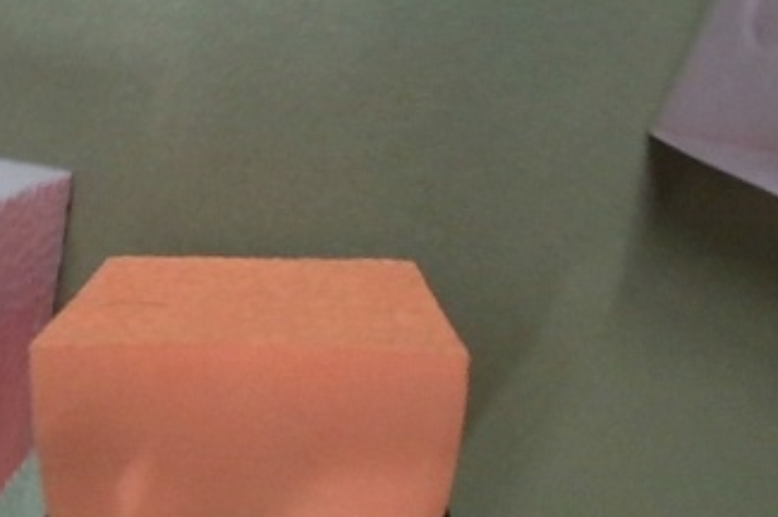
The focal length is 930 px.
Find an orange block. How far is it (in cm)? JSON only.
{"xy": [250, 417], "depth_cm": 12.5}
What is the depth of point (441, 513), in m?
0.131
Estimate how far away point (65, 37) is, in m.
0.185
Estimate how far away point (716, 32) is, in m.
0.178
